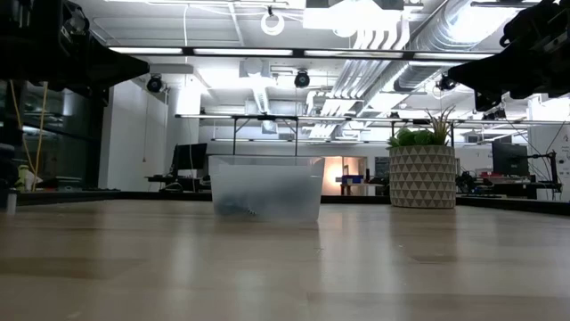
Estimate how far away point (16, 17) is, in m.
0.380
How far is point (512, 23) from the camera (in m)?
0.397
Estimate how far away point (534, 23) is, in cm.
36.4
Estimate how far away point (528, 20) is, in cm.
37.2
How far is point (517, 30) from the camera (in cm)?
39.4
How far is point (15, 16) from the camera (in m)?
0.379
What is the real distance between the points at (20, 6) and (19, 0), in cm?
0.8
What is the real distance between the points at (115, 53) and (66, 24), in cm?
6.8
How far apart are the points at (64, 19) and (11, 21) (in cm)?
9.9
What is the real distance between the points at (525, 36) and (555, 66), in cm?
10.9
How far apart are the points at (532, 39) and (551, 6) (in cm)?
4.0
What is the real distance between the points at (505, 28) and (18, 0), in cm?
66.4
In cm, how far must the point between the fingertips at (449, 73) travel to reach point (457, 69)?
1.0
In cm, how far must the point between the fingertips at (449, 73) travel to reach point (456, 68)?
1.0
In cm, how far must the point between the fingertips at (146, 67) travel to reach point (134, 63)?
1.6
